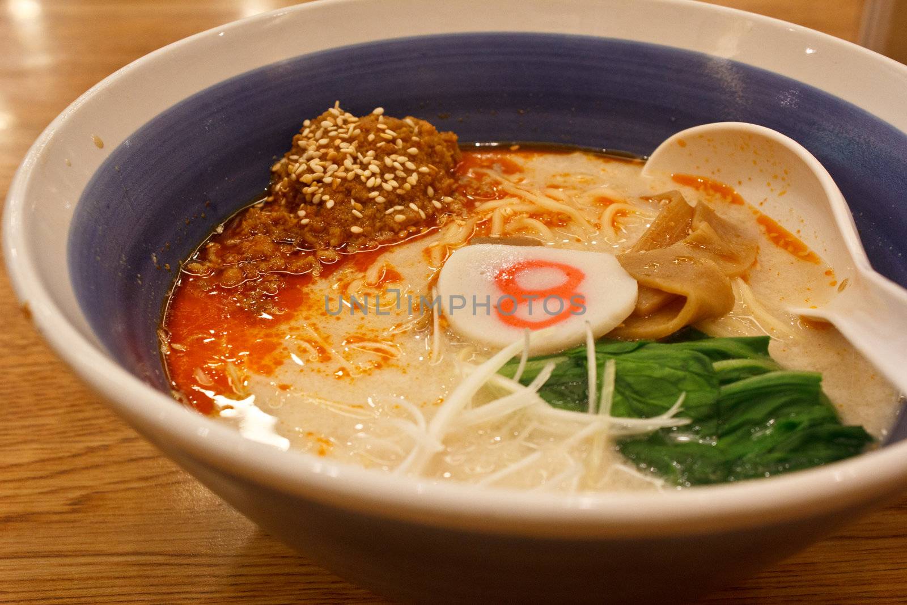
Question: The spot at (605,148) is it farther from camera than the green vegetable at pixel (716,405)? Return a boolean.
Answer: True

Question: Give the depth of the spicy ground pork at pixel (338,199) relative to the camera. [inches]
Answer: 11.4

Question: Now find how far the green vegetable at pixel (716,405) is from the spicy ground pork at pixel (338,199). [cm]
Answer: 11.7

